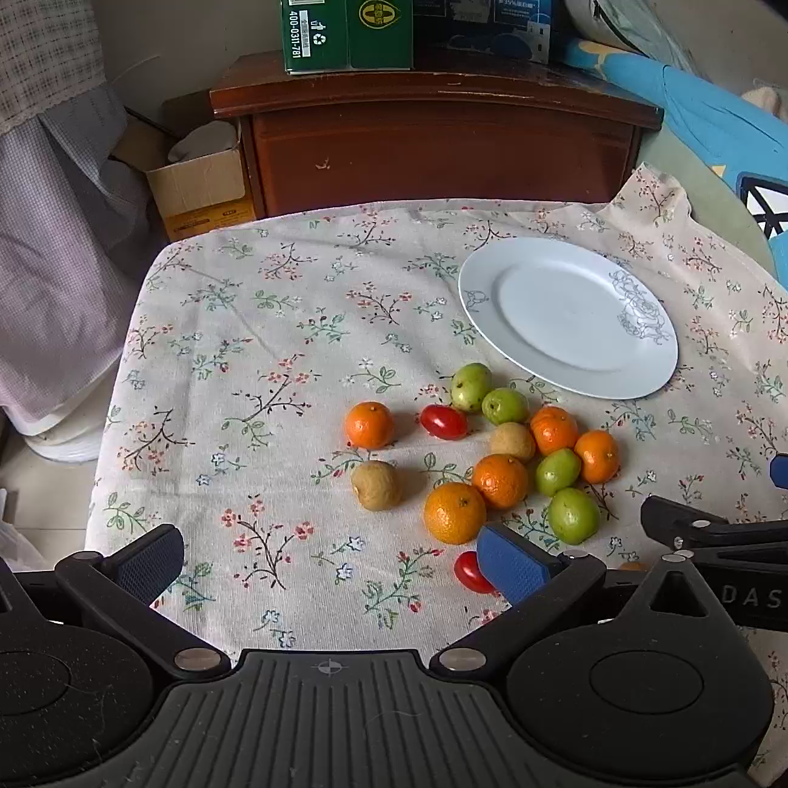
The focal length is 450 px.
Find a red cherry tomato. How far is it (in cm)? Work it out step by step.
Location: (446, 422)
Opposite edges: (420, 412), (467, 431)
Span in pixels = √((467 − 420)² + (431 − 412)²) = 51 px
Actual span ≈ 3.1 cm
Depth = focal length × actual span / span in pixels = 450 × 3.1 / 51 = 27.4 cm
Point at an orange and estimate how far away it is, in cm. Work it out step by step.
Location: (453, 507)
Opposite edges: (454, 482), (454, 544)
Span in pixels = 544 − 482 = 62 px
Actual span ≈ 3.3 cm
Depth = focal length × actual span / span in pixels = 450 × 3.3 / 62 = 24.0 cm
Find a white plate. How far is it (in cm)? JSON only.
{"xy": [560, 310], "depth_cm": 34.5}
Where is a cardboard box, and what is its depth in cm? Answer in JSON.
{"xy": [325, 34], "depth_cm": 28.5}
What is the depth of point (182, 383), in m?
0.324
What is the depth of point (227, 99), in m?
0.324
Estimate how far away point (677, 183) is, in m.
0.342
